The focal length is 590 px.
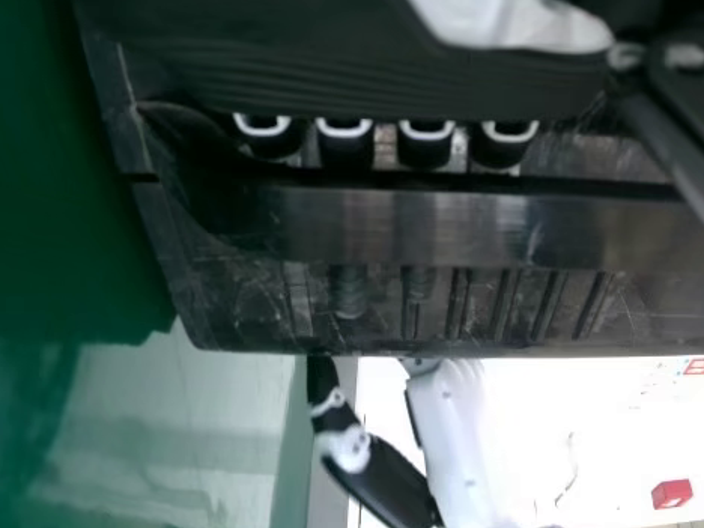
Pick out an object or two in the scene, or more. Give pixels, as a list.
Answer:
- handle (495, 223)

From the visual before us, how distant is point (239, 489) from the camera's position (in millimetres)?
345

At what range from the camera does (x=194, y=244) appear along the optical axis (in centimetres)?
18.8

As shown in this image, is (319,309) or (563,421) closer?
(319,309)

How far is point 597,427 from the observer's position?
3.161 ft

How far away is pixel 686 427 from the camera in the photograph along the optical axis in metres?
0.945

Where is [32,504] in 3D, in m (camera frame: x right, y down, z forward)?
(-0.086, 0.065, 0.138)

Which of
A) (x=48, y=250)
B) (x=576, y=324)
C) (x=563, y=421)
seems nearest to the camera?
(x=48, y=250)

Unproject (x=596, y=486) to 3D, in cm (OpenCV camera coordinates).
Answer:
(47.9, 44.9, 106.0)

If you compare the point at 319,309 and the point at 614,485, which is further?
the point at 614,485

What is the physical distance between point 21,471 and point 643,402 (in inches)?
38.94

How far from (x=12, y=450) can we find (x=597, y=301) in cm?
18.3

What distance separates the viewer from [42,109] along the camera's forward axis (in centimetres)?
13.8

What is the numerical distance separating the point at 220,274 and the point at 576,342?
0.132m

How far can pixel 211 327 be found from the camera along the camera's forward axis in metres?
0.220

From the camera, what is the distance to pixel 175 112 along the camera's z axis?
14.3cm

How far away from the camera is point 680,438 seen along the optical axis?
962mm

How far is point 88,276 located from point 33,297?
2.9 centimetres
